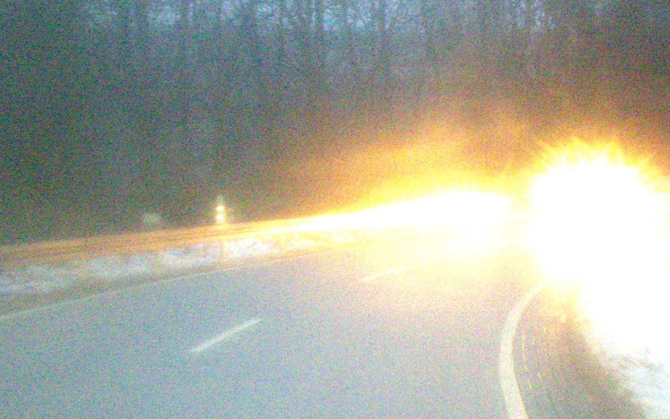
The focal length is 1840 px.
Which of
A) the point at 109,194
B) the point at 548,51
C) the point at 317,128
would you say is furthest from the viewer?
the point at 548,51

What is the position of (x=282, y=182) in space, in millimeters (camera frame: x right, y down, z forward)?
(-1452, -740, 50791)

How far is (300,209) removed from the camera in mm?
50471

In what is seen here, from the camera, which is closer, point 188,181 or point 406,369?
point 406,369

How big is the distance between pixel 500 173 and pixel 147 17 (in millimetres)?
26101

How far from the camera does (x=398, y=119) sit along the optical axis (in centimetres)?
6068

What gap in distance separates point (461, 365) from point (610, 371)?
2115mm

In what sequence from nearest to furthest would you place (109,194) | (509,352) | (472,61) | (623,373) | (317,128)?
1. (623,373)
2. (509,352)
3. (109,194)
4. (317,128)
5. (472,61)

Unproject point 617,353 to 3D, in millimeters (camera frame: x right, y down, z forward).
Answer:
(2406, 1215, 15676)

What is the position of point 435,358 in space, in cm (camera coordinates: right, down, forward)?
(89, 131, 1624)

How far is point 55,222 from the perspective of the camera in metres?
35.1

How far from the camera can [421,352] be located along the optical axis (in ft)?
57.2

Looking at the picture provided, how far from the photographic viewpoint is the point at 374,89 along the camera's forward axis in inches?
2420

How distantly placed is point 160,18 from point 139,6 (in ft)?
30.7

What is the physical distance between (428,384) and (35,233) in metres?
18.7

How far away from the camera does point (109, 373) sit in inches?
592

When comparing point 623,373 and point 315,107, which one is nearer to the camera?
point 623,373

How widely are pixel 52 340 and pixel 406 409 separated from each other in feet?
19.3

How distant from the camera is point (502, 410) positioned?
42.5 feet

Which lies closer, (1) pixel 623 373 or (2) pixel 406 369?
(1) pixel 623 373

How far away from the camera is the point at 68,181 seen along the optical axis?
39918 mm

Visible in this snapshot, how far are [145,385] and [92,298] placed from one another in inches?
377

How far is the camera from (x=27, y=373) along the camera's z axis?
47.3 feet
